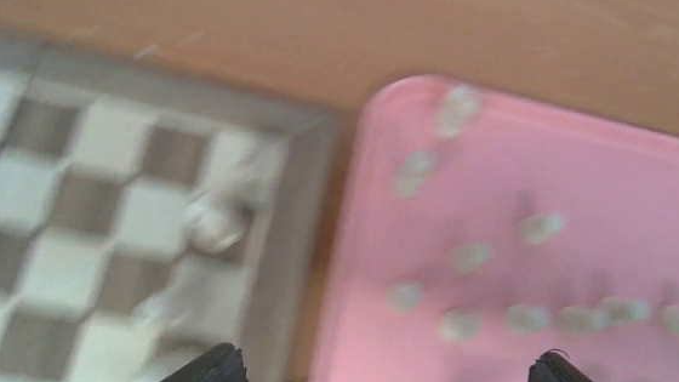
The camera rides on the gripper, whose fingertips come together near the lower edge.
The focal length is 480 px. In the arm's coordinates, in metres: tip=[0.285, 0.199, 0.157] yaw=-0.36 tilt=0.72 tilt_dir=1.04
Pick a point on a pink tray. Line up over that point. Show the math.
Pink tray: pixel (648, 203)
Spot straight below the gripper: (348, 350)
Offset right in the image: about 0.173 m
Offset up in the image: about 0.084 m
Image right, in the arm's axes = (cos(yaw), sin(yaw)) = (cos(-0.36), sin(-0.36)) = (0.936, -0.352)
Image up, in the arm's axes = (-sin(yaw), cos(yaw)) = (0.352, 0.936)
Move = offset right * image right + offset up * image up = 0.173 * (0.936, -0.352) + 0.084 * (0.352, 0.936) = (0.191, 0.018) m
Target = tip + move = (0.285, 0.199) + (0.191, 0.018) = (0.476, 0.217) m
Length of the move = sqrt(0.191^2 + 0.018^2) = 0.192 m
Lined up before the move (within 0.02 m)? 0.192 >= 0.02, so no
